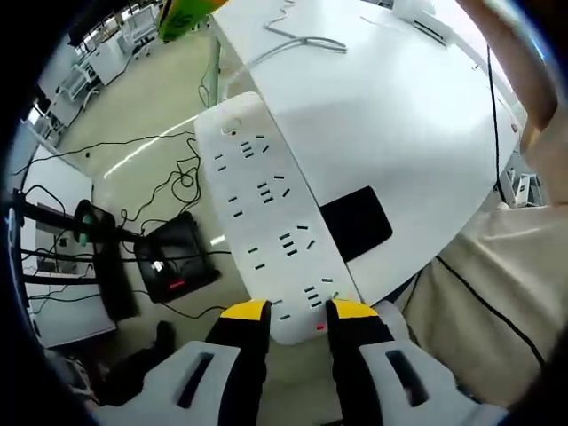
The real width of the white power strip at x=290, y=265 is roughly 7.1 cm.
